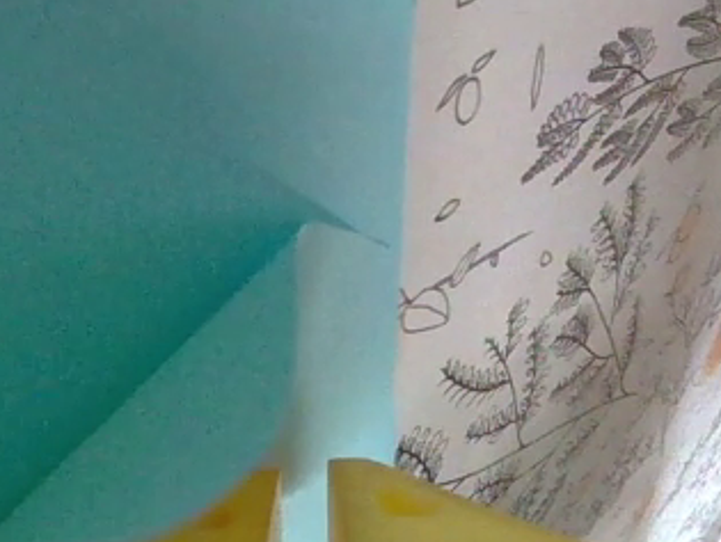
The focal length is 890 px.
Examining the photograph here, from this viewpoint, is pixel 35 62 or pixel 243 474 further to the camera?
pixel 243 474

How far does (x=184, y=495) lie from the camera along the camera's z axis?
0.084 metres

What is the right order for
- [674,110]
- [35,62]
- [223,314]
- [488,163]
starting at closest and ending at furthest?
[35,62], [223,314], [488,163], [674,110]

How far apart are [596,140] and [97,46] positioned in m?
0.087

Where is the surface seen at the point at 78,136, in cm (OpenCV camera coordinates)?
(-2.0, -1.0, 6.1)

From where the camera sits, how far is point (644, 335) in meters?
0.202

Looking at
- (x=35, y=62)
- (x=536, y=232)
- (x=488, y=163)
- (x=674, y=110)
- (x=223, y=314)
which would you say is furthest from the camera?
(x=674, y=110)

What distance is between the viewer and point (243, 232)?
0.079 m

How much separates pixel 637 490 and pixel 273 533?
0.727 feet

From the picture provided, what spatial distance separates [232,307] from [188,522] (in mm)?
19

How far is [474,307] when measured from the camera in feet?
0.399

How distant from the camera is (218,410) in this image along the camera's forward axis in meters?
0.089

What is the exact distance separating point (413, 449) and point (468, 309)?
2.2 centimetres

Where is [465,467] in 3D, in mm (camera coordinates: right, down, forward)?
(17, 31, 149)

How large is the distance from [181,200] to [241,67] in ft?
0.039

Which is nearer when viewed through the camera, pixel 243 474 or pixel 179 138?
pixel 179 138

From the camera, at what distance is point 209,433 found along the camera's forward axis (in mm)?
89

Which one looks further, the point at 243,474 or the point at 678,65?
the point at 678,65

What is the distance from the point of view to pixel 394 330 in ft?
0.351

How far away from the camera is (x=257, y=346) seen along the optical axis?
89mm

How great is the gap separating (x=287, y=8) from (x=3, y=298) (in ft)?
0.102

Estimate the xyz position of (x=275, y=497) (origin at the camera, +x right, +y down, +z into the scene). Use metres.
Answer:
(-0.008, 0.021, 0.087)

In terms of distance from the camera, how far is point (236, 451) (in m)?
0.093
